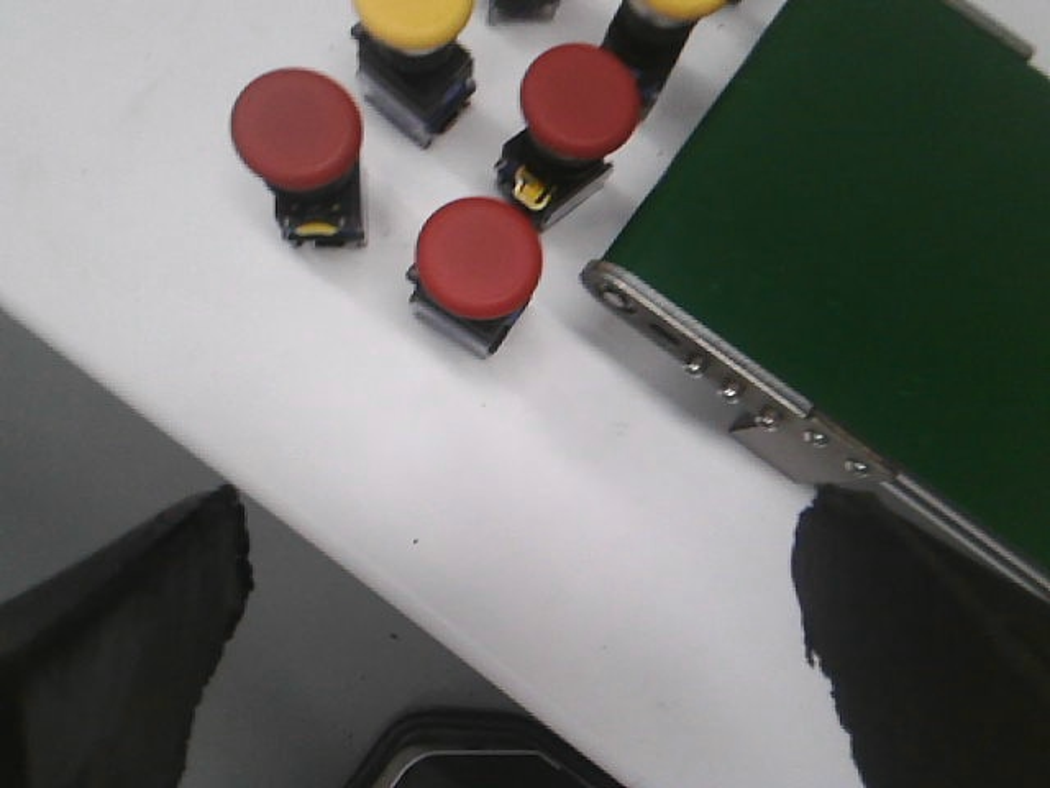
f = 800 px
Input: open gripper how much for the red round-capped button near (297, 122)?
[A] 17 millimetres
[B] 8 millimetres
[C] 37 millimetres
[D] 79 millimetres
Output: [C]
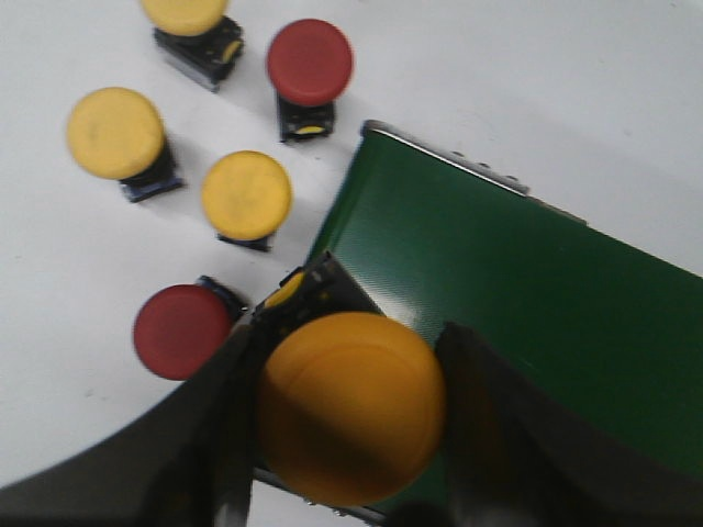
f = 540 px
Input: open gripper how much for the yellow button near (115, 134)?
[A] 61 millimetres
[B] 37 millimetres
Output: [B]
